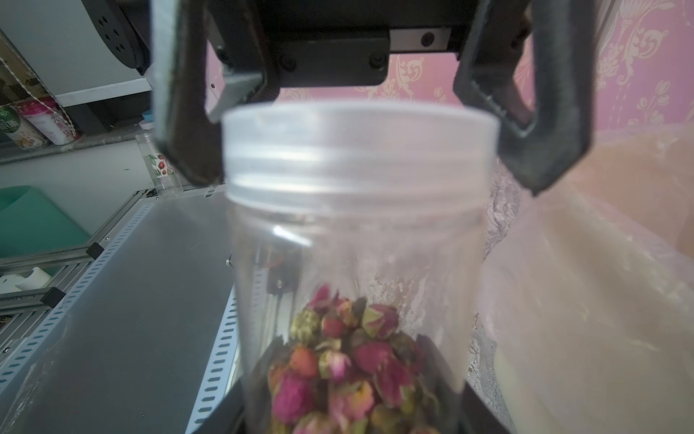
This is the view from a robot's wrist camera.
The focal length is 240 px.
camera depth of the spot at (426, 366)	0.063m
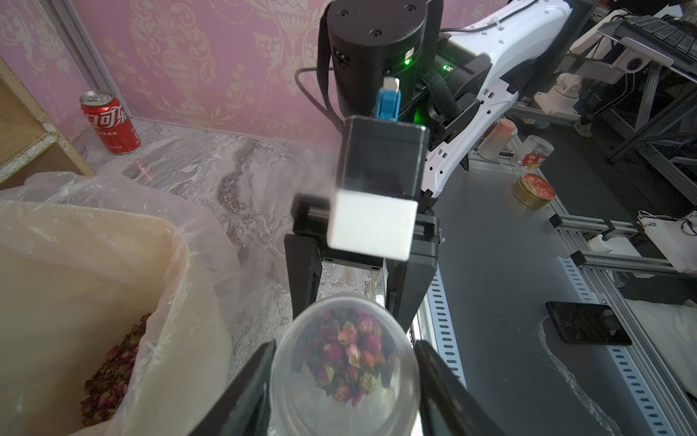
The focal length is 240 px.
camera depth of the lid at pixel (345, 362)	0.090m
